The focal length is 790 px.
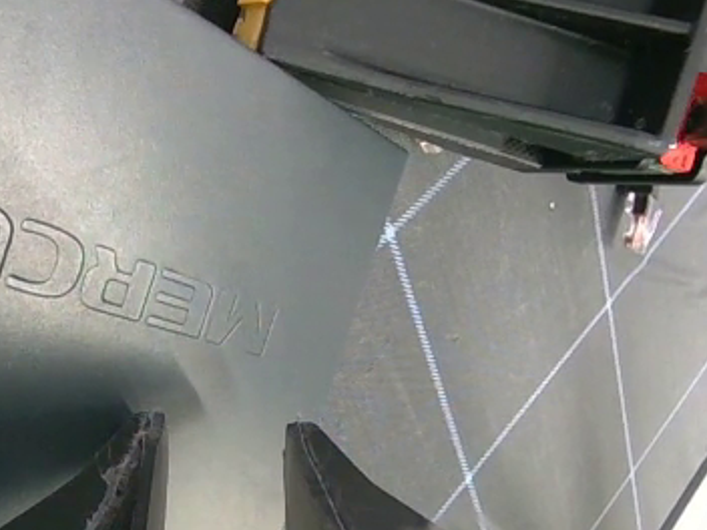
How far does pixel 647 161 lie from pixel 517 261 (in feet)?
0.378

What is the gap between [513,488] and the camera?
0.317 meters

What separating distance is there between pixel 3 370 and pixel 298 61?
0.082 m

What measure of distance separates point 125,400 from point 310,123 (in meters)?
0.068

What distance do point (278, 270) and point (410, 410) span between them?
106mm

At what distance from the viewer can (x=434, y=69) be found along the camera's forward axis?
0.542ft

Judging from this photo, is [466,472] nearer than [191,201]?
No

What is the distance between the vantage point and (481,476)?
297mm

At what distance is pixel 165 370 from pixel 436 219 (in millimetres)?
120

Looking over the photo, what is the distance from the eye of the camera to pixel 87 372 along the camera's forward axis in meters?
0.136

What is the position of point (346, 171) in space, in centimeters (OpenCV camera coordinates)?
(-0.2, -2.0, 17.7)

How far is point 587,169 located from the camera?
192mm

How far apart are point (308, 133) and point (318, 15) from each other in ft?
0.075

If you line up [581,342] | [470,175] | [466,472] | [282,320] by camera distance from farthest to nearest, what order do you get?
1. [581,342]
2. [466,472]
3. [470,175]
4. [282,320]

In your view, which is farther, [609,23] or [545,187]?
[545,187]

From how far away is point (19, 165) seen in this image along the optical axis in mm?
121

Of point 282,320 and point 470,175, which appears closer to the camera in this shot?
point 282,320

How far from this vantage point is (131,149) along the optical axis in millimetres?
135

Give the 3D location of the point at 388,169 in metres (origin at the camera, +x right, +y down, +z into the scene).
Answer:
(0.007, -0.022, 0.187)

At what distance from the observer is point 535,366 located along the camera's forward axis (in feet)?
1.018

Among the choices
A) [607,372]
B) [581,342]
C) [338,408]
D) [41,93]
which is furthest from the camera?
[607,372]

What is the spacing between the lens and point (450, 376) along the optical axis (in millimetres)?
269

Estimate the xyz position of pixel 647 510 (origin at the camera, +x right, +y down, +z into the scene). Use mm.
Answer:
(155, 132, 434)
